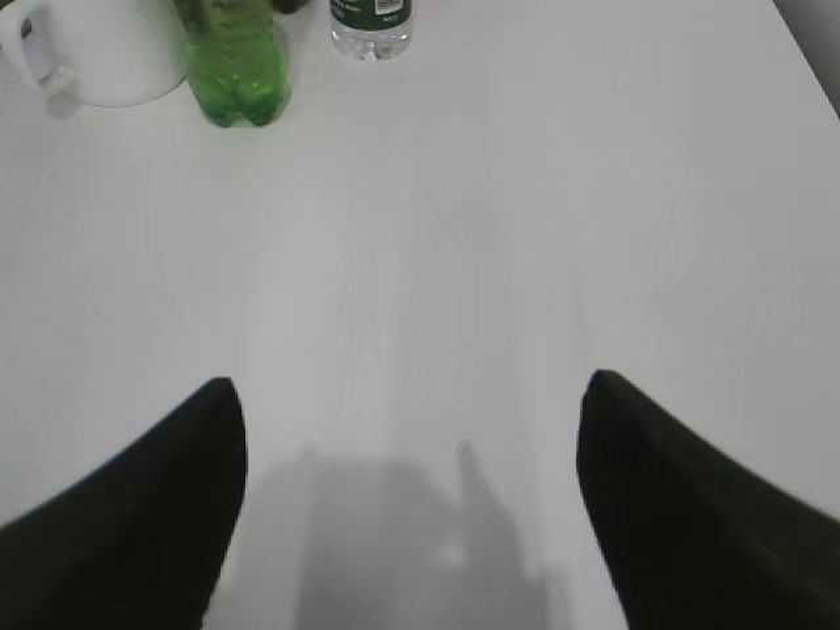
If every pixel's y is replaced by the image height minus y, which side of the white mug seen at (x=99, y=54) does the sprite bottle seen at (x=238, y=67) land on, right or left?
=> right
If the white mug seen at (x=99, y=54) were nudged slightly to the left in the image, would the gap between it and the sprite bottle seen at (x=238, y=67) in the photo shrink?
=> no
